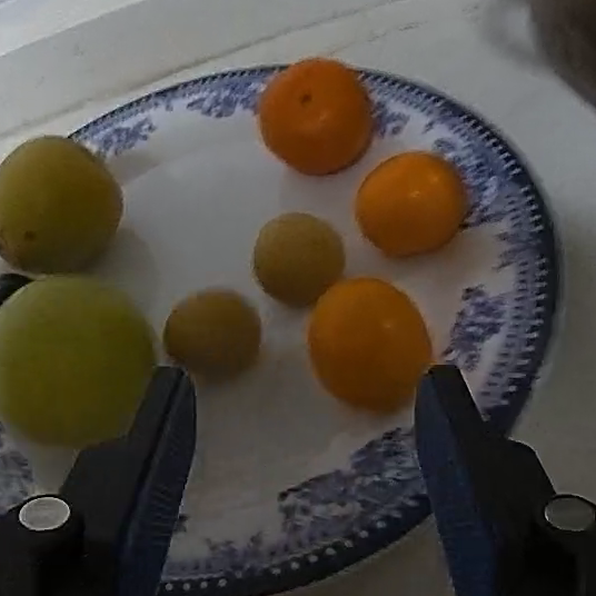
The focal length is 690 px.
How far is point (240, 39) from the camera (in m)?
0.326
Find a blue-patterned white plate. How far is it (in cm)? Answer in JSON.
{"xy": [304, 486], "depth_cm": 15.6}
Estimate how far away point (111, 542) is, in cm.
7.4
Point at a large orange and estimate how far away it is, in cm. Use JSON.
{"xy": [316, 120], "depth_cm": 22.9}
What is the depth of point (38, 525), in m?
0.072
